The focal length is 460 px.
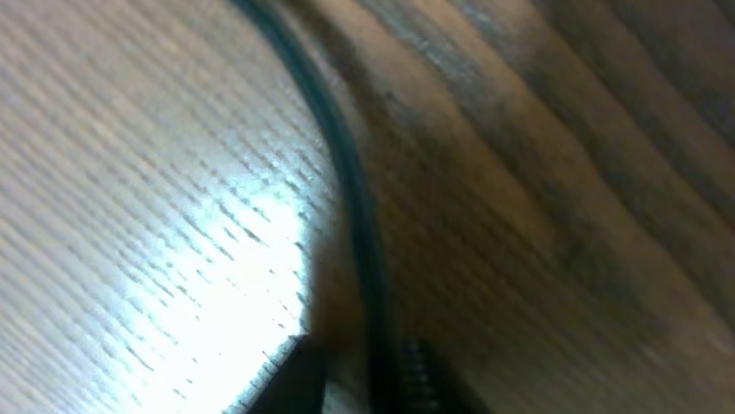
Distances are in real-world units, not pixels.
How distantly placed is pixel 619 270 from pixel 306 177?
6.4 centimetres

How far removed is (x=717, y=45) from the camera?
0.259 ft

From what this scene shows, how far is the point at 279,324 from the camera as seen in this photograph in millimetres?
98

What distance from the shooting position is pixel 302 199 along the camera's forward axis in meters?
0.092

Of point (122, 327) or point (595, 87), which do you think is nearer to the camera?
point (595, 87)

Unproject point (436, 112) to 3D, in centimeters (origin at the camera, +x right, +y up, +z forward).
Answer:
(1.3, 1.8, 8.6)

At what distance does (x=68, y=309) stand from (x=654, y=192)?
0.413ft

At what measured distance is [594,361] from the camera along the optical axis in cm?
9.4

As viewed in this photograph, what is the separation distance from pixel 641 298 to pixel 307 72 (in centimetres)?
7.8

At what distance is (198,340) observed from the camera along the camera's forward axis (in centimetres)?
10.1

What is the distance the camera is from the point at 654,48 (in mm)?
80

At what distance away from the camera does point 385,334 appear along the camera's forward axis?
9.7 cm

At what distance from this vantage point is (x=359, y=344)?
0.320 feet

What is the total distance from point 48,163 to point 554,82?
4.08 inches

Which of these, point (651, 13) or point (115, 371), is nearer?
point (651, 13)

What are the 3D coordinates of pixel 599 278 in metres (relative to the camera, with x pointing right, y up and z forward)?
(0.045, -0.014, 0.090)

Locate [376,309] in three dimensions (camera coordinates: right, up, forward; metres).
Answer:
(0.002, -0.021, 0.096)

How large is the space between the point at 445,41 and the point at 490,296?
50mm

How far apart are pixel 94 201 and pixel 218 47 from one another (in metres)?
0.043

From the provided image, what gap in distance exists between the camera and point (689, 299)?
89 mm
